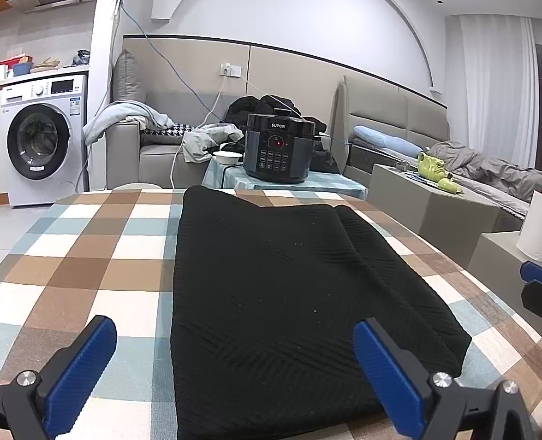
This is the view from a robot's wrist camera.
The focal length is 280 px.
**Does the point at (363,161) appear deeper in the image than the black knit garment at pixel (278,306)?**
Yes.

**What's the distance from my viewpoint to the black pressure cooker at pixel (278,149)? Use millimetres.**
Depth: 1126 mm.

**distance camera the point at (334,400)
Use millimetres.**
The point at (334,400) sits about 176 mm away.

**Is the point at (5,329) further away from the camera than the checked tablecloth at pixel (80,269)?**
No.

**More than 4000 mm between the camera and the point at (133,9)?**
No.

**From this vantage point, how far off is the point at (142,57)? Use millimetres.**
That's 1893 mm.

